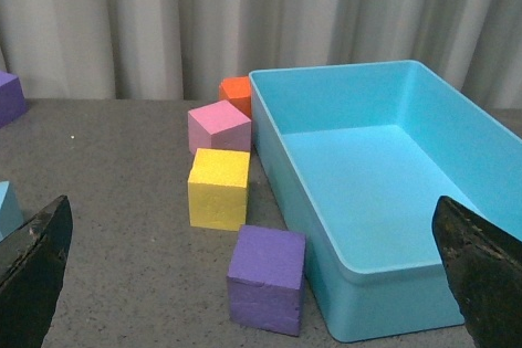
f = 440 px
In which direction and by how much should the end effector translate sideways to align with the purple cube?
A: 3.8cm right B: 3.8cm left
A
tcp to the purple cube along the approach axis, how far
A: 8.7cm B: 15.6cm
B
In the gripper frame, how far must I translate up or down so I'm aligned with the purple cube?
A: 21.7cm down B: 21.7cm up
A
